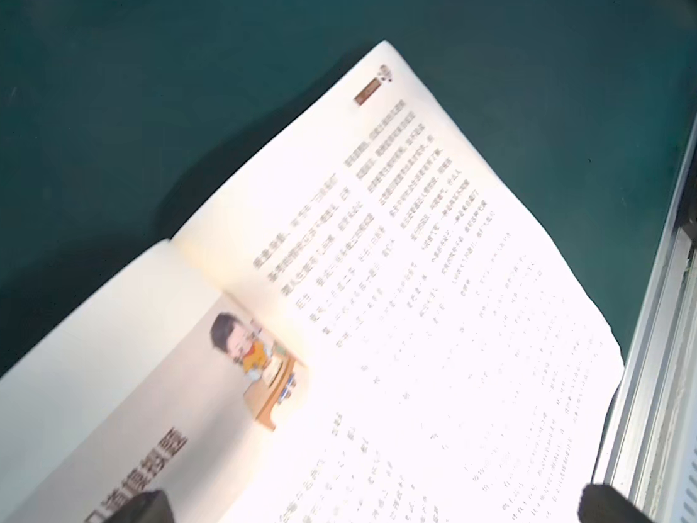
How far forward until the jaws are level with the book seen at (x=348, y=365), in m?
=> 0.090 metres.
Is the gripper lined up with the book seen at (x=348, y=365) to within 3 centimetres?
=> No.
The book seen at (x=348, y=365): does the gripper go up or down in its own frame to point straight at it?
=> Down.
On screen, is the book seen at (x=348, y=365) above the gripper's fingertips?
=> Yes.
